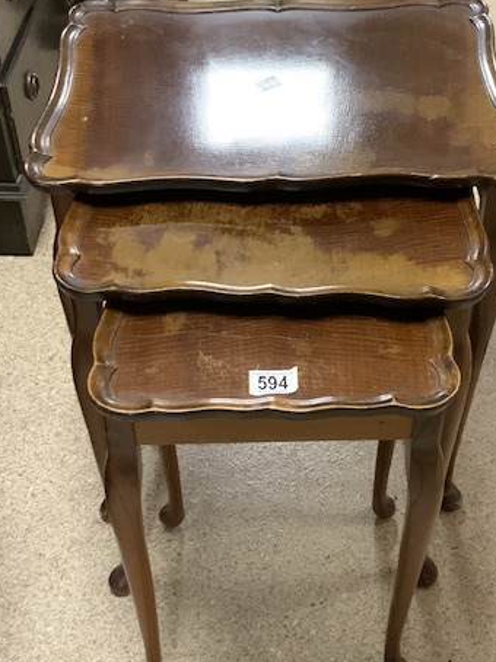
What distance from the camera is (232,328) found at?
40.7 inches

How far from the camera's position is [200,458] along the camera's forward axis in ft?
5.27

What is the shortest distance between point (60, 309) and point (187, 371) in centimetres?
93

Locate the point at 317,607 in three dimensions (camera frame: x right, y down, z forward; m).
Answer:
(0.10, 0.39, 1.40)

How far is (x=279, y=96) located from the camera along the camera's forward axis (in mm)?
1214

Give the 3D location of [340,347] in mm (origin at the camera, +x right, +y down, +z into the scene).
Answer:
(94, 17, 1008)

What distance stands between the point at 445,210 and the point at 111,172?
37cm

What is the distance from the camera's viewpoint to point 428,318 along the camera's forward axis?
3.39 feet

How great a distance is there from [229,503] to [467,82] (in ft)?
2.36

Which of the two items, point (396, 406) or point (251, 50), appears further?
point (251, 50)

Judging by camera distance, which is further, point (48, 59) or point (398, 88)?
point (48, 59)

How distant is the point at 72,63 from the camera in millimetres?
1262

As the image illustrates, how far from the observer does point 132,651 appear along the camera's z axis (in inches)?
53.6

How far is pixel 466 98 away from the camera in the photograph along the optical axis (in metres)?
1.20

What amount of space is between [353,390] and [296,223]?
0.23m

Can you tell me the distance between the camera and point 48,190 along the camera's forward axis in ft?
3.64

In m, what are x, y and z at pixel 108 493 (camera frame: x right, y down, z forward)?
(-0.15, 0.17, 1.06)

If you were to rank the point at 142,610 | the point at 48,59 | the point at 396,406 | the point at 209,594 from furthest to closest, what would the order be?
the point at 48,59 > the point at 209,594 > the point at 142,610 > the point at 396,406

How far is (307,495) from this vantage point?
1.54 m

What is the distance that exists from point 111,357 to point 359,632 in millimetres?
601

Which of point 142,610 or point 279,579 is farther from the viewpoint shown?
point 279,579

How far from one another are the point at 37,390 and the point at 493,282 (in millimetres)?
833

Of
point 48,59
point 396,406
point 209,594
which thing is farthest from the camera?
point 48,59
